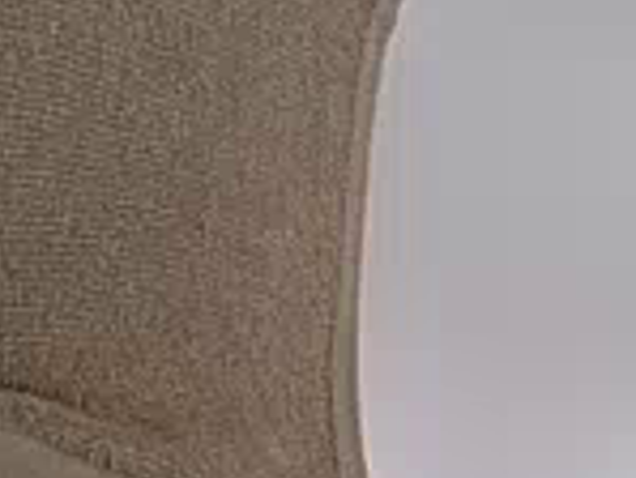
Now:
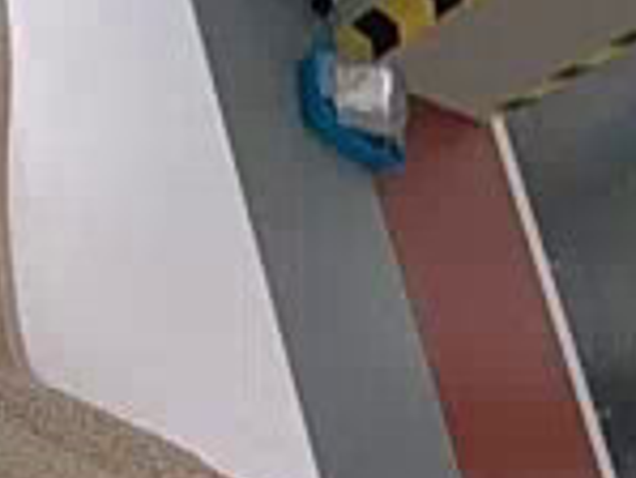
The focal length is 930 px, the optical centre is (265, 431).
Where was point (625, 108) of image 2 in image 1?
out of view
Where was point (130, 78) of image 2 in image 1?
out of view
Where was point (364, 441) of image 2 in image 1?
hidden
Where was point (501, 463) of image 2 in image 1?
out of view
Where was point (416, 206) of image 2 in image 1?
out of view
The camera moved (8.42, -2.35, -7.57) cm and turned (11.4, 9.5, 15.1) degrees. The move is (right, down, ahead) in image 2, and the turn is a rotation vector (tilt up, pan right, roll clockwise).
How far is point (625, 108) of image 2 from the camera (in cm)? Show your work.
In image 1: out of view, so can't triangulate
Depth by eye ≈ 437.2 cm
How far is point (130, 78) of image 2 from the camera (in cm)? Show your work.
In image 1: out of view, so can't triangulate
Depth by eye ≈ 49.8 cm
